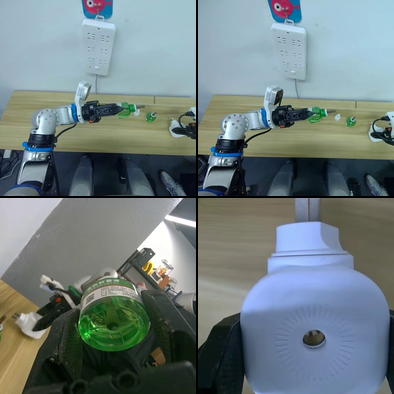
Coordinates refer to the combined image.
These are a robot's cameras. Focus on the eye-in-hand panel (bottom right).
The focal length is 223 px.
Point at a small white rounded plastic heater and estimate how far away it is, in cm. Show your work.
Pixel: (314, 339)
Opposite edges: (245, 298), (385, 298)
Apparent span = 385 - 245 = 140 px
Actual span: about 5.1 cm
Distance = focal length * actual span / apparent span = 223 * 5.1 / 140 = 8.1 cm
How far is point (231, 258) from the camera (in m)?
0.13
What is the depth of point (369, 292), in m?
0.08
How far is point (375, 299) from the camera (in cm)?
7.9
